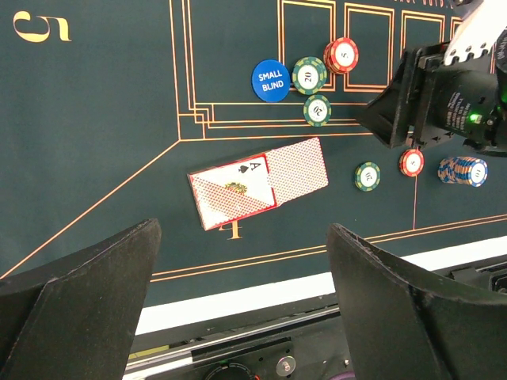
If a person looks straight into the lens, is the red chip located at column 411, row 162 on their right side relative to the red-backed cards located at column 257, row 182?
No.

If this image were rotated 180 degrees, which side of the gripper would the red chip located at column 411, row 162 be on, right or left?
Left.

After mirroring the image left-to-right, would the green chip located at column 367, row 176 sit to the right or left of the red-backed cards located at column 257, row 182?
Left.

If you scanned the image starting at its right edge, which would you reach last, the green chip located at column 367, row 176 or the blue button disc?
The blue button disc.

